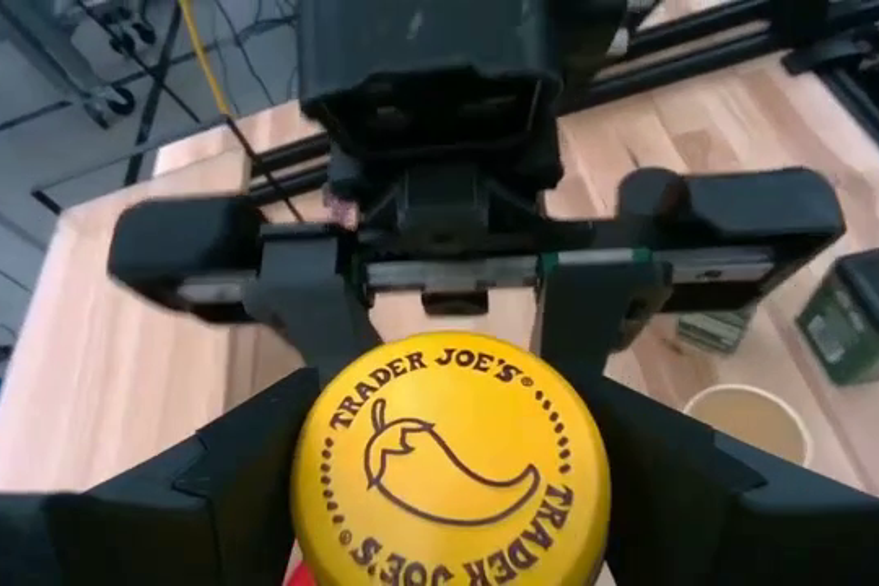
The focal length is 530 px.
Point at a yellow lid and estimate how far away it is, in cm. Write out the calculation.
Pixel: (451, 477)
Edge pixels: (295, 459), (606, 459)
Apparent size = 606 − 295 = 311 px
Actual size ≈ 4.7 cm
Depth = focal length × actual size ÷ apparent size = 530 × 4.7 ÷ 311 = 8.0 cm
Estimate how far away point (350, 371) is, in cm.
8.8
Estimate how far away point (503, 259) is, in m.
0.15
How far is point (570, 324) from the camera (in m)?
0.12
